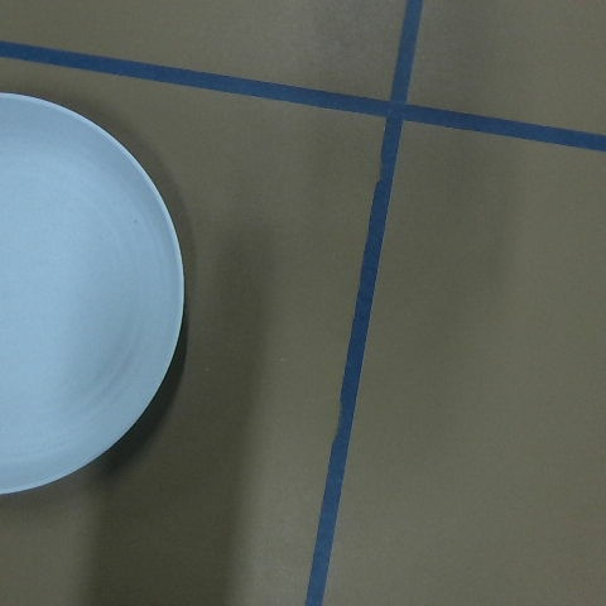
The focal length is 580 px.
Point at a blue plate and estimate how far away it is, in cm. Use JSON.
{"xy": [25, 291], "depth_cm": 35.5}
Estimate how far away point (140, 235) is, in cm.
35.0
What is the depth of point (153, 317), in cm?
34.9
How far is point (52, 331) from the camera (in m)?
0.354
